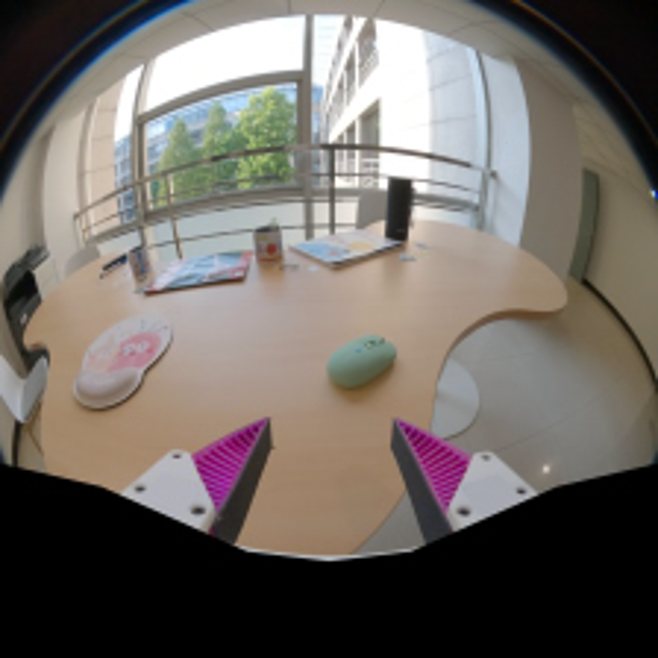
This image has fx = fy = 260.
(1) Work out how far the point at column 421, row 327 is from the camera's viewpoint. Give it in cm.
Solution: Around 40.8 cm.
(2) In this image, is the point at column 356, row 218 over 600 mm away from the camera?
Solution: yes
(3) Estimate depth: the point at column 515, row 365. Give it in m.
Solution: Depth: 1.352 m.
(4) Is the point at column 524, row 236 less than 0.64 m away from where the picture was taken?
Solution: no
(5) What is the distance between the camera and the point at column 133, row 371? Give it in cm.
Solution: Roughly 29.9 cm from the viewpoint.
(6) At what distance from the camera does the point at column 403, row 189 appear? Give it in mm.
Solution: The camera is 692 mm from the point at column 403, row 189.
